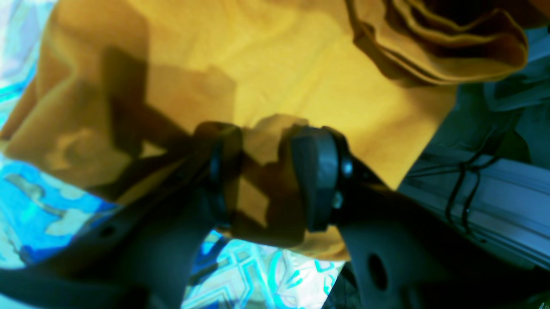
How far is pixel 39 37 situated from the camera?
0.258 ft

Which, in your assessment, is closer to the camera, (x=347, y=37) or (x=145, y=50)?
(x=145, y=50)

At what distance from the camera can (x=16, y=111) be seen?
0.268ft

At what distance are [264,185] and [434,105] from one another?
0.379 feet

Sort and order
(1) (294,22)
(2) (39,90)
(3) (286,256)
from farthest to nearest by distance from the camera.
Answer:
(3) (286,256) > (1) (294,22) > (2) (39,90)

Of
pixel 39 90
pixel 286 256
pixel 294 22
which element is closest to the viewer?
pixel 39 90

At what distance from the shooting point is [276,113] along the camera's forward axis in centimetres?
11.8

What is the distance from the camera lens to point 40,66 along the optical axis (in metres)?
0.079

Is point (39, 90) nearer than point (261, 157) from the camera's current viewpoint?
Yes

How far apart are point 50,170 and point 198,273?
0.257 feet

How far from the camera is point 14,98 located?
8.1 centimetres

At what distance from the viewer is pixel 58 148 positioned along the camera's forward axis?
0.086 metres

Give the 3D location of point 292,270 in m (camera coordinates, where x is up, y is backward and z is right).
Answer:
(-0.071, -0.146, 0.008)

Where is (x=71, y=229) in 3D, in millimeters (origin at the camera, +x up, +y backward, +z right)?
(-30, -95, -86)

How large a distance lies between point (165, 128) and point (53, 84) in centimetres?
3.9

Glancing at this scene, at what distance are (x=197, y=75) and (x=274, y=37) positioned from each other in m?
0.040

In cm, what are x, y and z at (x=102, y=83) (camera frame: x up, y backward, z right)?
(2.8, -8.7, -6.6)

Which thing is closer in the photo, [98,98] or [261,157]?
[98,98]

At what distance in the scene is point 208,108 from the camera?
4.03 inches

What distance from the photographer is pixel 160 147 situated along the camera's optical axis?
99 mm

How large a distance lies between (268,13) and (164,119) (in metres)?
0.065

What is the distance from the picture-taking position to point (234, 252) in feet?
0.410

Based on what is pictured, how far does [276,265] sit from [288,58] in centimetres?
11.6
